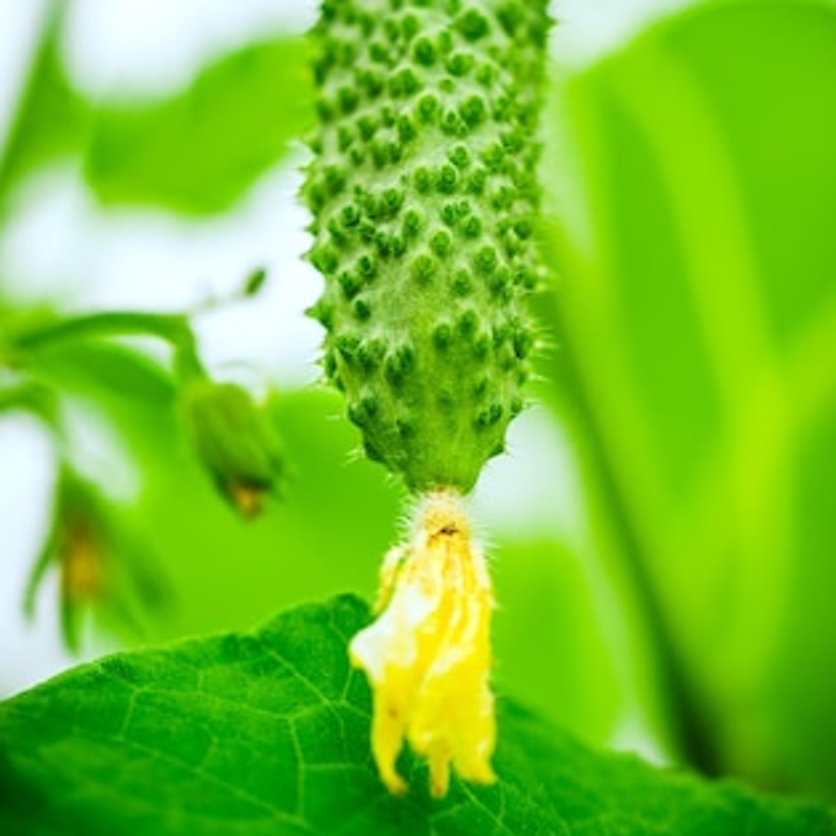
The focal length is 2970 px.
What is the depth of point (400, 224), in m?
0.283
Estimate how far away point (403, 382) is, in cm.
27.4
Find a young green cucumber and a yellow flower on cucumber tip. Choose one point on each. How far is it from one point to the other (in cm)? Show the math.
Young green cucumber: pixel (429, 99), depth ≈ 29.1 cm
Yellow flower on cucumber tip: pixel (432, 650), depth ≈ 27.5 cm
Gap across the image ≈ 5.1 cm
Depth gap = 29.1 - 27.5 = 1.6 cm
Straight-line distance = √(gap across the image² + depth gap²) = √(5.1² + 1.6²) = 5.3 cm
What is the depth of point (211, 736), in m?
0.296
